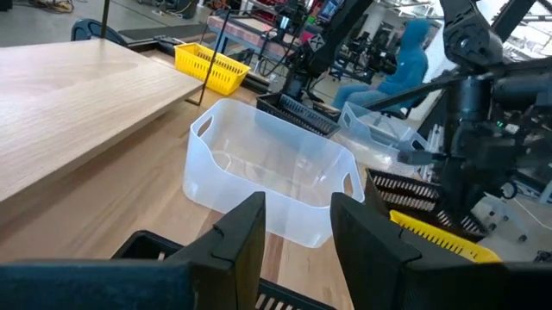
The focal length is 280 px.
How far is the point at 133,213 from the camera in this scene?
26.9cm

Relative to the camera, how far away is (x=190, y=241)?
266 mm

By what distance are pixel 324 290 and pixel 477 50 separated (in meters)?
0.400

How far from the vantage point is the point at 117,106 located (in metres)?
0.337

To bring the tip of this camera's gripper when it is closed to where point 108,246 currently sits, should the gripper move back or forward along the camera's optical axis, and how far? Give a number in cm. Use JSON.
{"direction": "forward", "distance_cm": 12.2}

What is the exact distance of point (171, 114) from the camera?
1.497 feet

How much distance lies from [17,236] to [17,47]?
289 millimetres

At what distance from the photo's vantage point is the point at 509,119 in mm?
387

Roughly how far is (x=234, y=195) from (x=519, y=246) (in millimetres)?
3640

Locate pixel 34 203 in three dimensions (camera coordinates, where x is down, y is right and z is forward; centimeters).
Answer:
(4.0, -20.9, 23.7)

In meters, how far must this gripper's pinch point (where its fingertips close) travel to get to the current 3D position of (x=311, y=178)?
0.331

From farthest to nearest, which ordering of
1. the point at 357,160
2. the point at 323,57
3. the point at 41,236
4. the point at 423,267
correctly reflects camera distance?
1. the point at 323,57
2. the point at 357,160
3. the point at 41,236
4. the point at 423,267

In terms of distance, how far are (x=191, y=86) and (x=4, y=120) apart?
0.269 m

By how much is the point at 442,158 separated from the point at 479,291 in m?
0.465

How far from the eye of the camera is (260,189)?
285 mm

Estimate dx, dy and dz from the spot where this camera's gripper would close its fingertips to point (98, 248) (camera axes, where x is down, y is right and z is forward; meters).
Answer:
(0.056, -0.158, 0.118)

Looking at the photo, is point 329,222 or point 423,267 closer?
point 423,267

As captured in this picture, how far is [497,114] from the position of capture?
0.397 meters

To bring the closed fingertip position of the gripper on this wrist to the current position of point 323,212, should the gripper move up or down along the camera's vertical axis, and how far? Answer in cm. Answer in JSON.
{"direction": "down", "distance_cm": 3.8}

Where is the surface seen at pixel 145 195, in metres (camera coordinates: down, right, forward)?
(0.040, -0.139, 0.291)

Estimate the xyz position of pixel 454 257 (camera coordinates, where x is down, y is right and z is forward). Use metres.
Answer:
(0.022, 0.039, 0.061)

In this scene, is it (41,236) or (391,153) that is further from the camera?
(391,153)

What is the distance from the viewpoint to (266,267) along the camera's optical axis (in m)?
0.277

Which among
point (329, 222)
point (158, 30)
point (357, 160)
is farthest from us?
point (158, 30)

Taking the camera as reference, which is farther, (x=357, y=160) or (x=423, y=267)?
(x=357, y=160)

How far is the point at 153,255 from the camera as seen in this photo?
0.190 m
